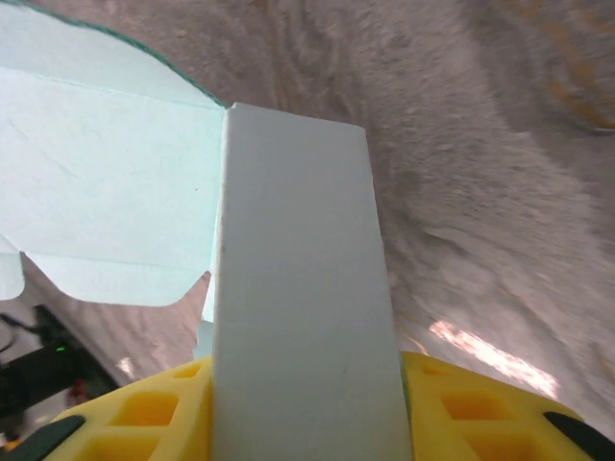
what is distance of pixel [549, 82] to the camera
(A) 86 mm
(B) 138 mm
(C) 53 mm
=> B
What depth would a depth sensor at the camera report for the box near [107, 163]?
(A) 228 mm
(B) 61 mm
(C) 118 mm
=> C
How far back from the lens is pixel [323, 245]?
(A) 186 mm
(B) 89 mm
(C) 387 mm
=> B
